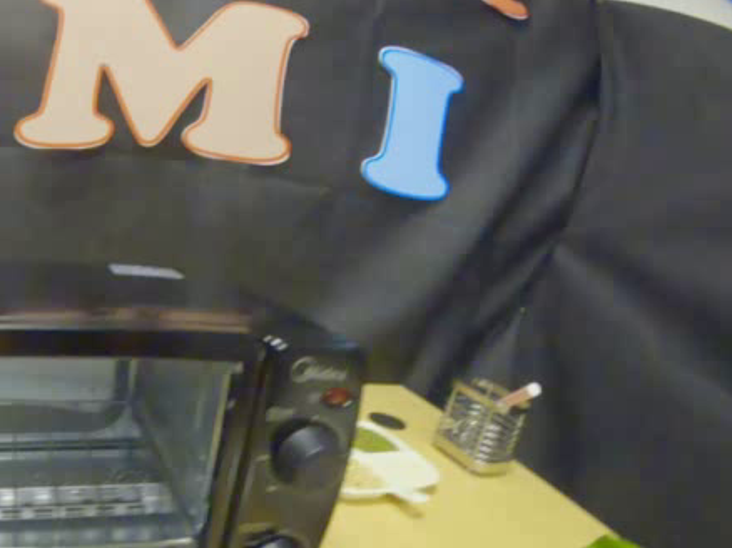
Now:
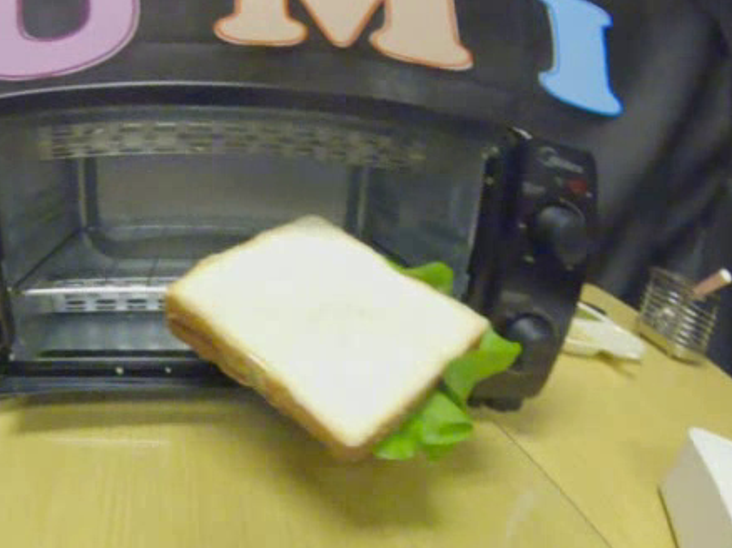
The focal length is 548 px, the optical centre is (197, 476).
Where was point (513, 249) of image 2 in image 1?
[255, 481]
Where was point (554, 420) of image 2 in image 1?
out of view
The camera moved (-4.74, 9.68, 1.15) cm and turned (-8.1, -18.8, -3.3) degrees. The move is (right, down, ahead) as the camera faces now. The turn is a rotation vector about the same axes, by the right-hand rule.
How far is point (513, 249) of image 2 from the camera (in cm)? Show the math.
Match in image 1: (255, 481)
Lens distortion: too large to triangulate
Depth ≈ 20.6 cm
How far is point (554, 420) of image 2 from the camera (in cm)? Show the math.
Match in image 1: out of view, so can't triangulate
Depth ≈ 30.2 cm
